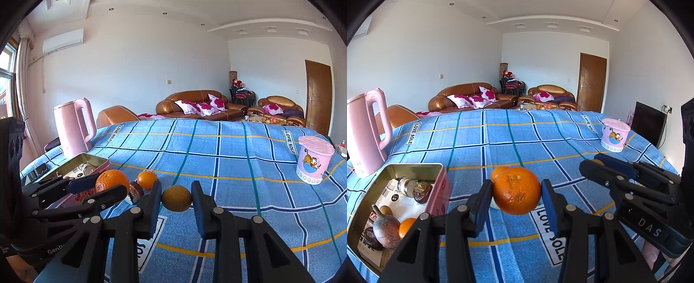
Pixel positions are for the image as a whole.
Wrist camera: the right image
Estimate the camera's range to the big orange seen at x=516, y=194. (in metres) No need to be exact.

0.10 metres, roughly.

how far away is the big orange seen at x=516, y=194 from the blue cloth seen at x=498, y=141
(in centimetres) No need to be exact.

Looks like 25 centimetres.

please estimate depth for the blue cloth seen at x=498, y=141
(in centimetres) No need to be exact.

Roughly 34 centimetres from the viewpoint.

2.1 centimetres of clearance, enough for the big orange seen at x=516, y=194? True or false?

false

